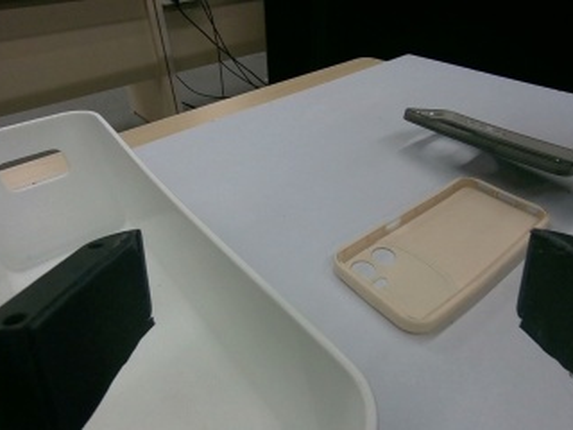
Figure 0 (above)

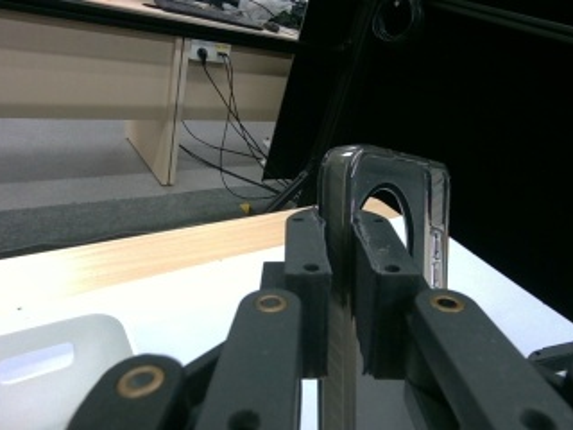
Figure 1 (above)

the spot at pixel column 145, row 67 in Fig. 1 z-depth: 149.0 cm
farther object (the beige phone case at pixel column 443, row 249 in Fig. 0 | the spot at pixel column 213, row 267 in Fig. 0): The beige phone case at pixel column 443, row 249 in Fig. 0
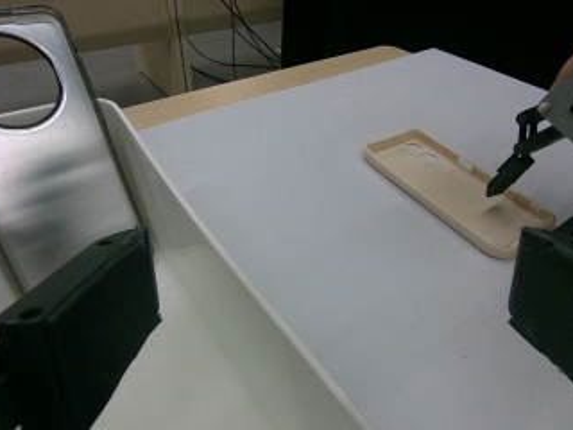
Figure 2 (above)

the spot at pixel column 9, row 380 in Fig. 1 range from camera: 24.5 cm
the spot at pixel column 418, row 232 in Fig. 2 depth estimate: 30.9 cm
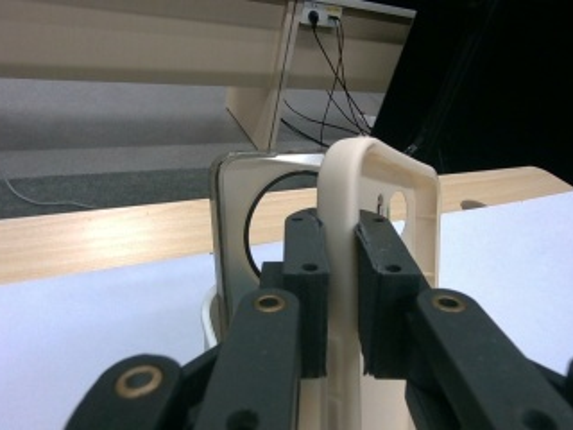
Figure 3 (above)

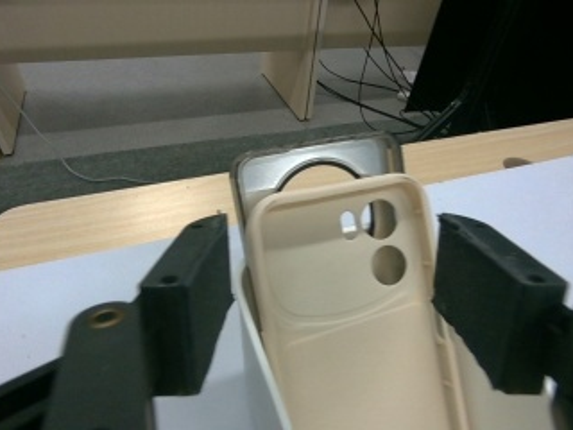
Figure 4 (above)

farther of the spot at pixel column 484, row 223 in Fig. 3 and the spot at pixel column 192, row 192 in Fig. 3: The spot at pixel column 192, row 192 in Fig. 3
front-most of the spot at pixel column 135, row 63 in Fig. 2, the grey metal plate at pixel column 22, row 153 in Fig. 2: The grey metal plate at pixel column 22, row 153 in Fig. 2
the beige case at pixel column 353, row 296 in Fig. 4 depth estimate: 17.0 cm
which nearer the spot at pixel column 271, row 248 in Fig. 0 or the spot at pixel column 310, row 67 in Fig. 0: The spot at pixel column 271, row 248 in Fig. 0
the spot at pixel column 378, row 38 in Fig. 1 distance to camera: 128.3 cm
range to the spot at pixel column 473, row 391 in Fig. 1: 5.3 cm
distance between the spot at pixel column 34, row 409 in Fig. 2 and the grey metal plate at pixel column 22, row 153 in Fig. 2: 21.5 cm
